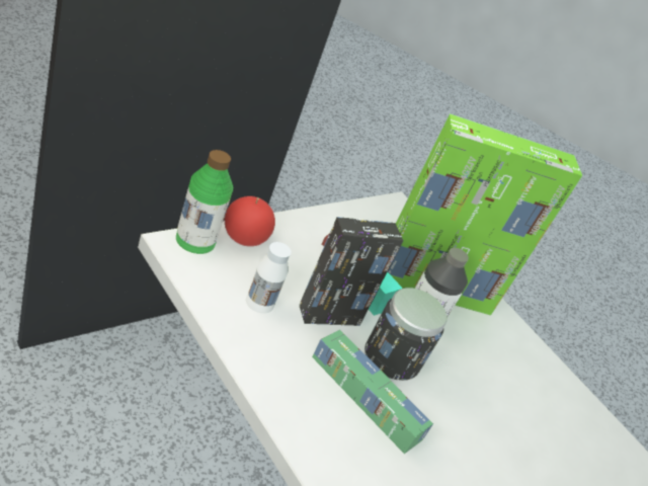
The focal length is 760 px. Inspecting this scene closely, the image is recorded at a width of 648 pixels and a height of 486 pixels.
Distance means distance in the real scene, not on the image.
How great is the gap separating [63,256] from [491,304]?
0.88m

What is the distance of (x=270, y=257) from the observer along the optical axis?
102.6 centimetres

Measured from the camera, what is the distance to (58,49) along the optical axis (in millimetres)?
1242

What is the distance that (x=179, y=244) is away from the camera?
112.8 cm

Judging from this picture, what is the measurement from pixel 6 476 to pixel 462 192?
1024mm

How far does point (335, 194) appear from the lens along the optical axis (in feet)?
8.34

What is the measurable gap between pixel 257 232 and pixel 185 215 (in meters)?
0.11

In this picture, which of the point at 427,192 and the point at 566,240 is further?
the point at 566,240

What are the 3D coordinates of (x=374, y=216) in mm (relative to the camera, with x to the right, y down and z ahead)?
(89, -48, 1353)

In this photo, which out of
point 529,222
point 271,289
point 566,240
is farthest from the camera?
point 566,240

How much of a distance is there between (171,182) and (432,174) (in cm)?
70.0

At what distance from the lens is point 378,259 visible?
3.393 feet

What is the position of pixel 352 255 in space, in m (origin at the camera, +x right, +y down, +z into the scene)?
(0.039, 0.017, 1.017)

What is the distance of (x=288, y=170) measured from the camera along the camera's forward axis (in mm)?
2558

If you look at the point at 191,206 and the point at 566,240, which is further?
the point at 566,240

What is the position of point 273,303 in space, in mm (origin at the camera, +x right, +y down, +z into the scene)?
(-71, 85, 1076)

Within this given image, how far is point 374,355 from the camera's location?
3.459ft

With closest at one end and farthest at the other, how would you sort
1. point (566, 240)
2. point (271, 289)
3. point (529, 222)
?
1. point (271, 289)
2. point (529, 222)
3. point (566, 240)

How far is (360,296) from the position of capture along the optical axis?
107.7cm

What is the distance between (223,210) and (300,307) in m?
0.18

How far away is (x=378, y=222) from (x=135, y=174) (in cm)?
67.2

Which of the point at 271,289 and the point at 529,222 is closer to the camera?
the point at 271,289

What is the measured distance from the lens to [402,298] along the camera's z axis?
3.388ft
